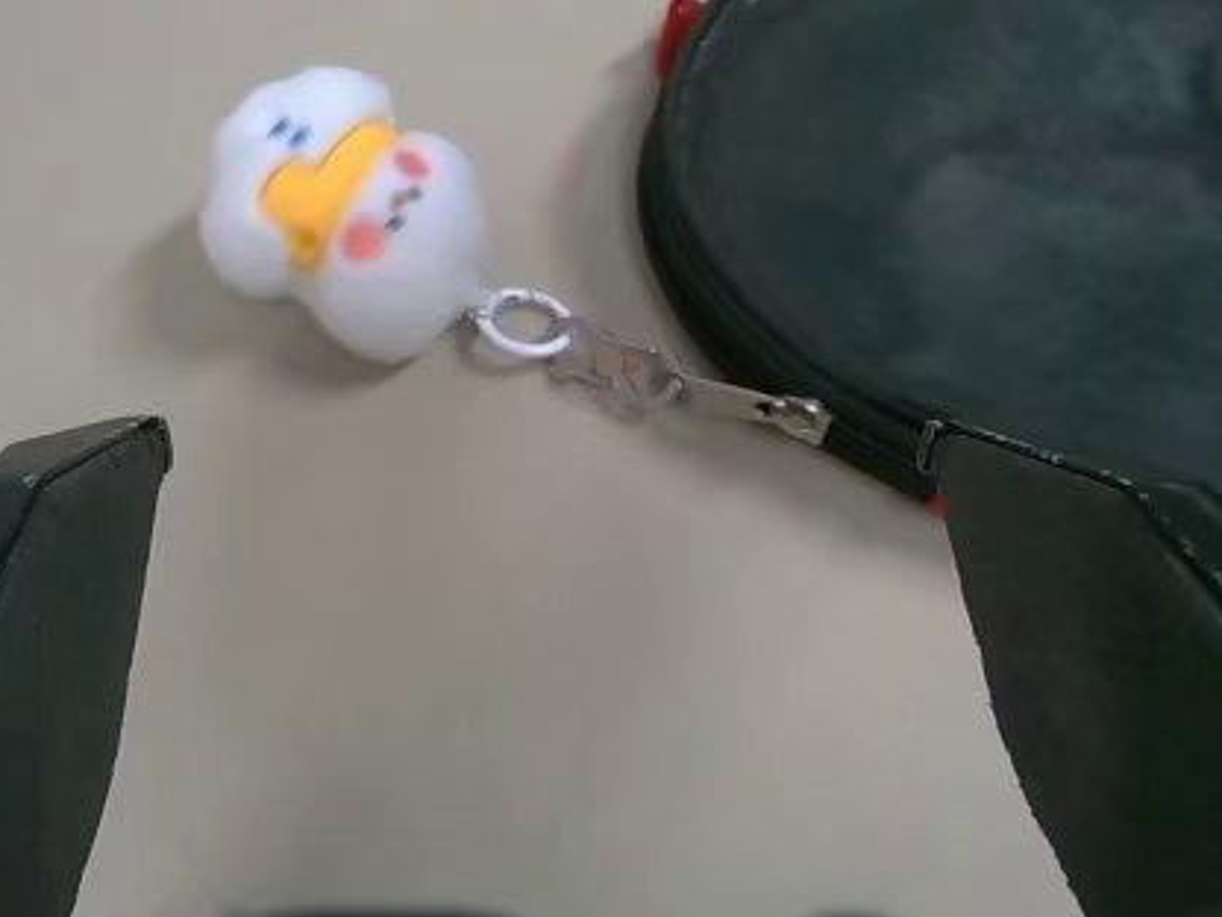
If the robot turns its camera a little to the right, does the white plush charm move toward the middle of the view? no
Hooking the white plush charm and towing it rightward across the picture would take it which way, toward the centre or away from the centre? toward the centre
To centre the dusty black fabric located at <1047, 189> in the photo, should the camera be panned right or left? right
